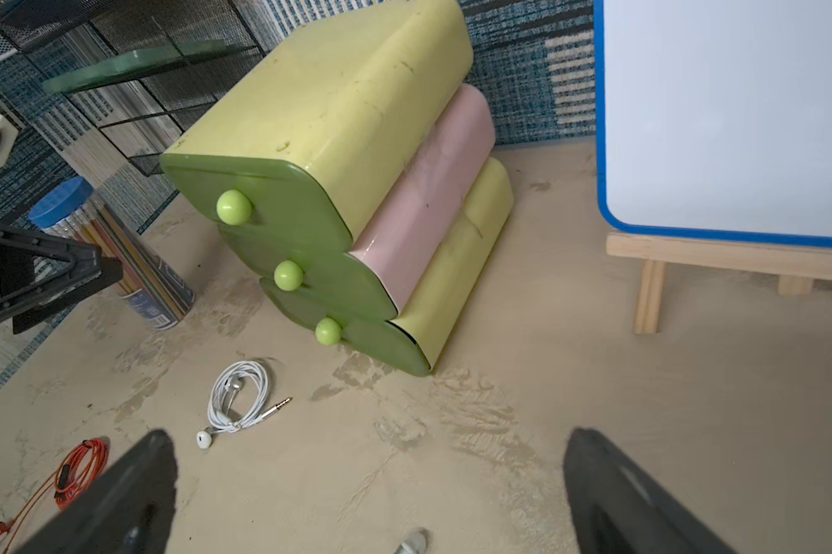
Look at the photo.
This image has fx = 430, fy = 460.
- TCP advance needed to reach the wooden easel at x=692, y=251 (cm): 16.5
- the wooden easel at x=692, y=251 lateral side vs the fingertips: right
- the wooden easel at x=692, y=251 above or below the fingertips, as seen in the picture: above
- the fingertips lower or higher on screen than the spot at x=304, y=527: higher
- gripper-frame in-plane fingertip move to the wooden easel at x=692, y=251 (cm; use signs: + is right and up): [19.6, -4.8]
